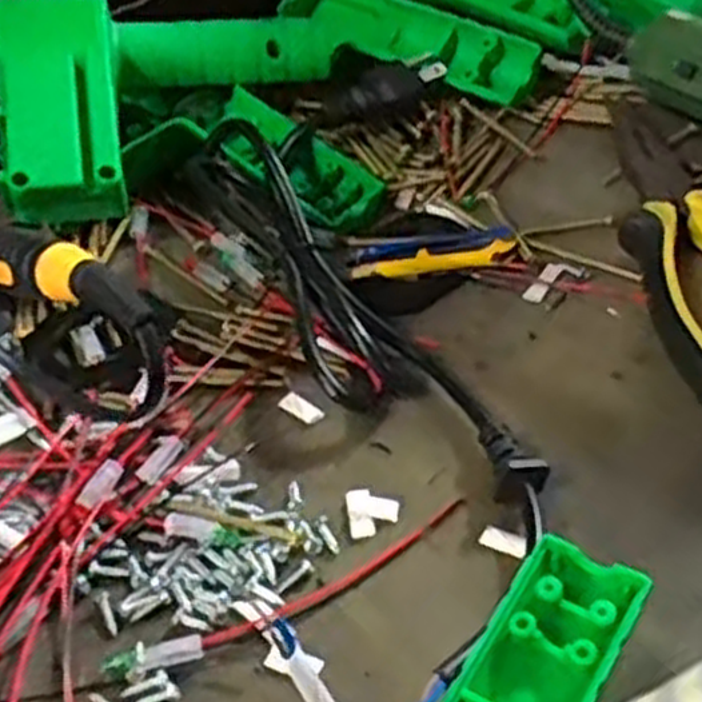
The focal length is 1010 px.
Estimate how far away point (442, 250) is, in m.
0.415
